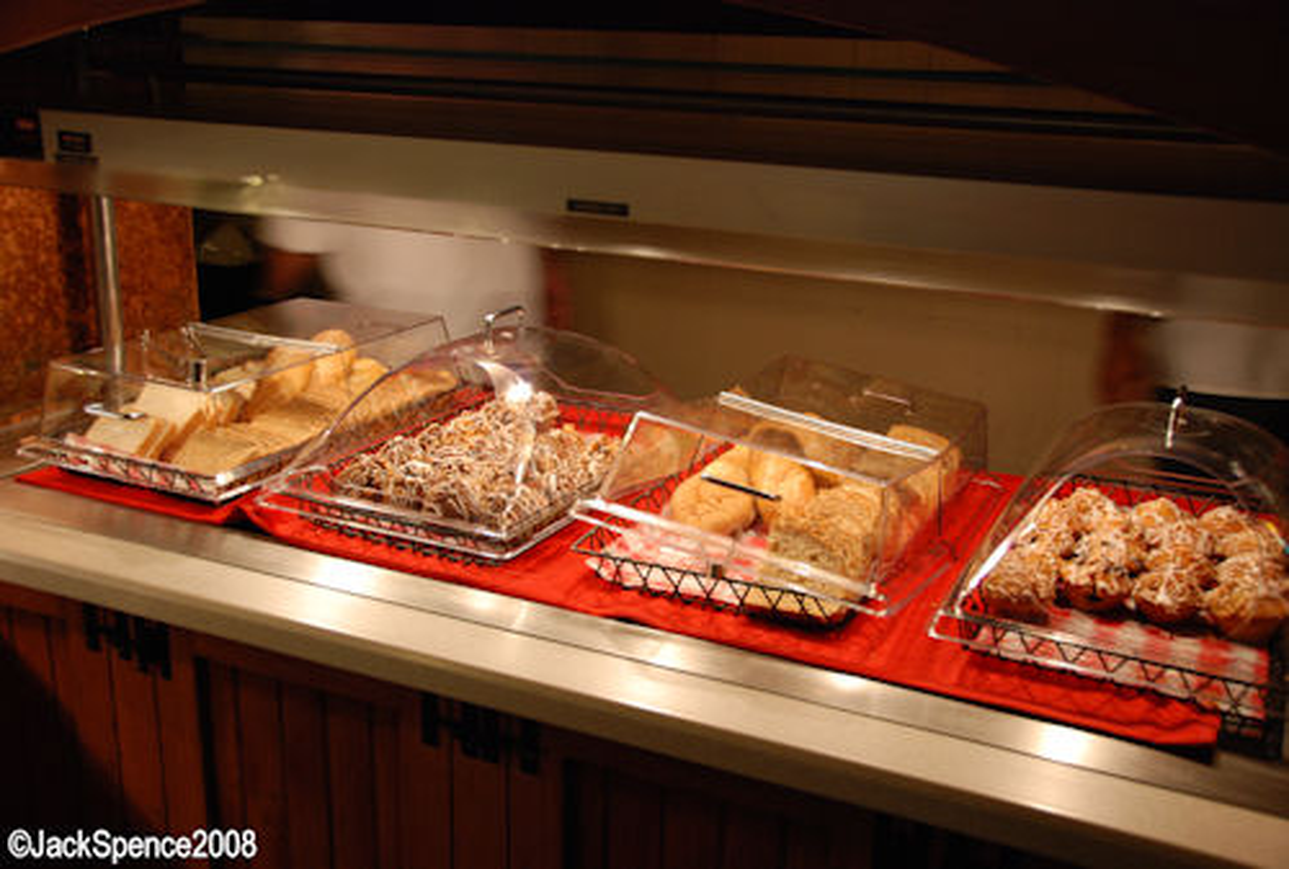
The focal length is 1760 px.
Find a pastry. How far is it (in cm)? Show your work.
Position in the image: (831, 532)
Edges: (769, 540), (875, 529)
Size in the image = √((875 - 769)² + (540 - 529)²) = 107 px
Physical size ≈ 13.3 cm
Depth = focal length · physical size / size in the image = 1760 · 13.3 / 107 = 218.8 cm
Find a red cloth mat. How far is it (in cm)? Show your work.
Position in the image: (803, 645)
Edges: (253, 514), (1212, 715)
Size in the image = √((1212 - 253)² + (715 - 514)²) = 980 px
Physical size ≈ 119.2 cm
Depth = focal length · physical size / size in the image = 1760 · 119.2 / 980 = 214.1 cm
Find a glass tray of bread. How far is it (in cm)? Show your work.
Position in the image: (225, 393)
Edges: (19, 449), (447, 336)
Size in the image = √((447 - 19)² + (449 - 336)²) = 443 px
Physical size ≈ 67.0 cm
Depth = focal length · physical size / size in the image = 1760 · 67.0 / 443 = 266.2 cm
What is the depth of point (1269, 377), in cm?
254.9
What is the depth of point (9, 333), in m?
2.99
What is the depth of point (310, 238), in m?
3.08
